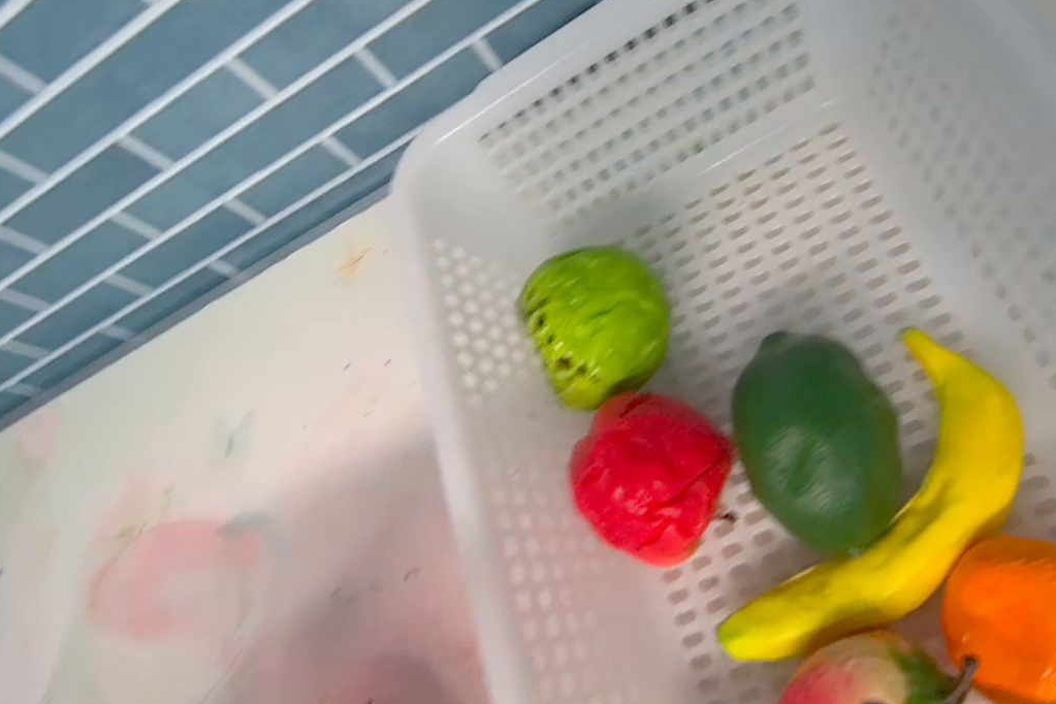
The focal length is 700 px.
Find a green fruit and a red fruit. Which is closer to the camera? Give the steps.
Green fruit: pixel (590, 302), depth ≈ 32.6 cm
Red fruit: pixel (653, 457), depth ≈ 29.7 cm
Compare the depths: 29.7 < 32.6
Answer: red fruit
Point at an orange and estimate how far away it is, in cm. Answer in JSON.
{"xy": [1038, 612], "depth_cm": 23.8}
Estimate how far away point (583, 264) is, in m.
0.336
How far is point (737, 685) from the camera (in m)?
0.318
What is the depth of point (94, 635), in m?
0.518
